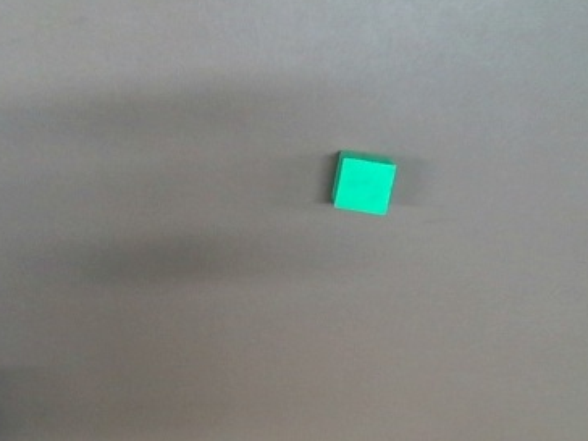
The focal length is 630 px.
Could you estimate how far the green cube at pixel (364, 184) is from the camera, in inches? About 16.9 in
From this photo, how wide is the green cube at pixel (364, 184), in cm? About 4.0 cm
